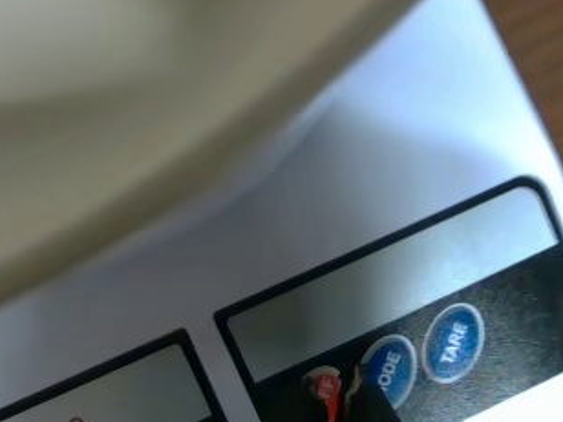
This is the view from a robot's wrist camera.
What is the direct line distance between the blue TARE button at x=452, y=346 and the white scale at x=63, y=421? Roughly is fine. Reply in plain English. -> Straight-line distance, the blue TARE button at x=452, y=346 to the white scale at x=63, y=421: 3 in.
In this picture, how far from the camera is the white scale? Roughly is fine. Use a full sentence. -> In this image, the depth of the white scale is roughly 4 in.
